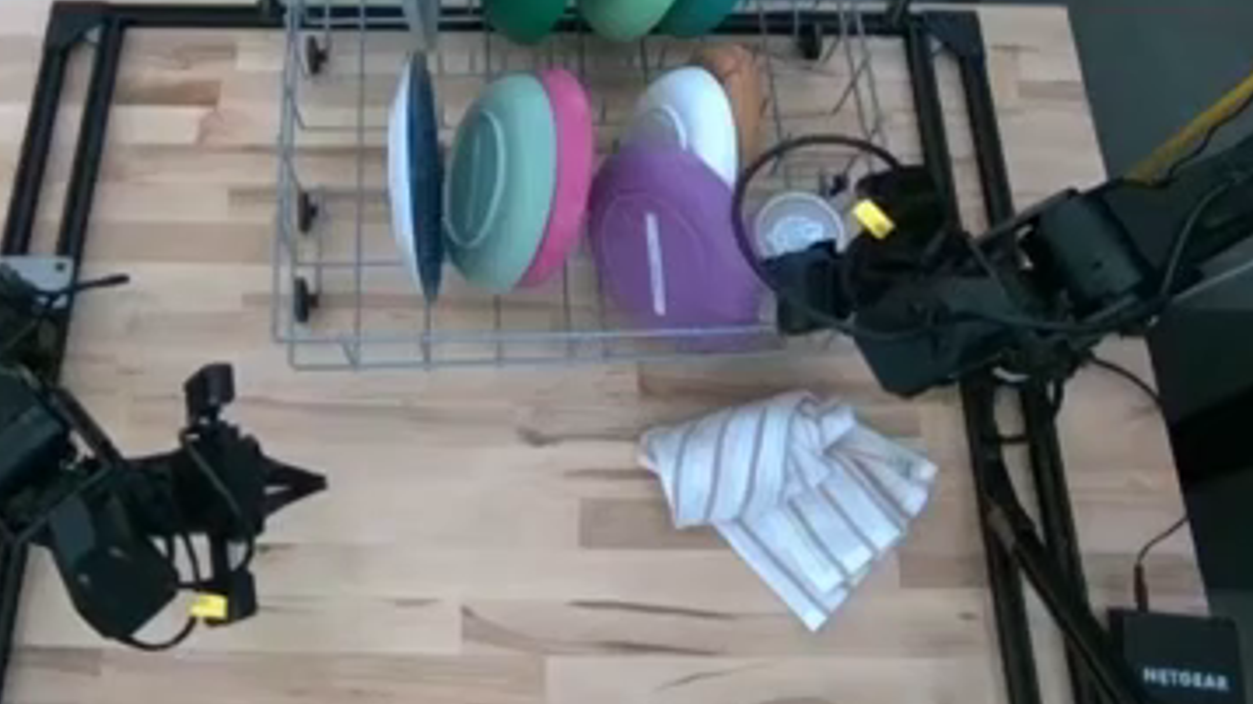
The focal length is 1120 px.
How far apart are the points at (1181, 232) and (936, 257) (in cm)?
14.2
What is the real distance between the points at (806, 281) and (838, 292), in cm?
3.3
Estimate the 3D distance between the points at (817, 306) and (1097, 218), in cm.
17.6
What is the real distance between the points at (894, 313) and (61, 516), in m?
0.524
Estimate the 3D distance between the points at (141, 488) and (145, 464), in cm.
2.0
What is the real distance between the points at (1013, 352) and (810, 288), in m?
0.128
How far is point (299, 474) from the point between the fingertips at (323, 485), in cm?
2.7
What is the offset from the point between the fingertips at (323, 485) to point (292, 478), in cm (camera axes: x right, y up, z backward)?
-2.0, 1.2, 2.4
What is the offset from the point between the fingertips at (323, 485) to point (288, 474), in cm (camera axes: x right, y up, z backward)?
-2.2, 1.4, 2.5
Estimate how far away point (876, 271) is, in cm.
76.1
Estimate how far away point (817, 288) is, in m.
0.735
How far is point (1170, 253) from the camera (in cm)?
63.9
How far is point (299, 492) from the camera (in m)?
0.839
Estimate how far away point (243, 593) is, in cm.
76.5
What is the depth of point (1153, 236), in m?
0.644
